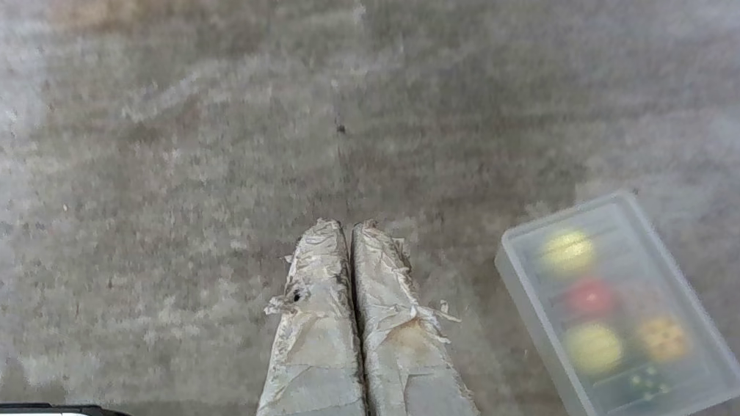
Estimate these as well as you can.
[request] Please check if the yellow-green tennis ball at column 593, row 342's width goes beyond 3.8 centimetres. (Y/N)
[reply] Y
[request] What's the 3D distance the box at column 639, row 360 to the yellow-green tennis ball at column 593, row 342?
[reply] Approx. 5.5 centimetres
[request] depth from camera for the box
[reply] Approx. 56.4 centimetres
